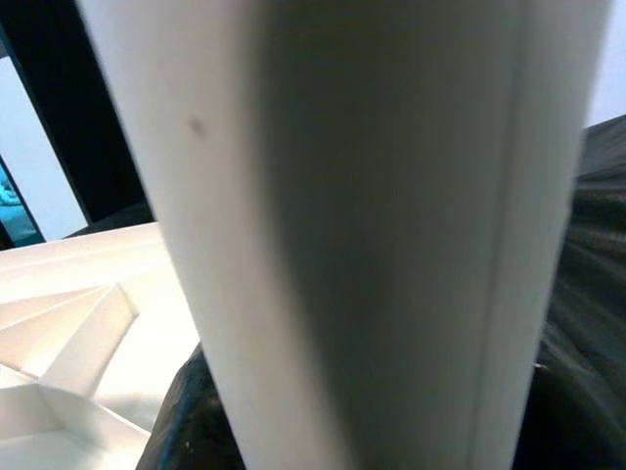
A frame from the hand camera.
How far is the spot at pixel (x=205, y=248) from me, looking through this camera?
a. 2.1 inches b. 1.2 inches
a.
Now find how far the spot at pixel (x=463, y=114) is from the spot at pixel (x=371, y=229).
0.7 inches
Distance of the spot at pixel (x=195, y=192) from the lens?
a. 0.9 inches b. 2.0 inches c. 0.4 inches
b.
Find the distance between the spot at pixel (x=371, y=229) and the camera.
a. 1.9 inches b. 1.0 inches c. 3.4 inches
a.
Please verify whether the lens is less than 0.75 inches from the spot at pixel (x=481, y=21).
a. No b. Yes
a.
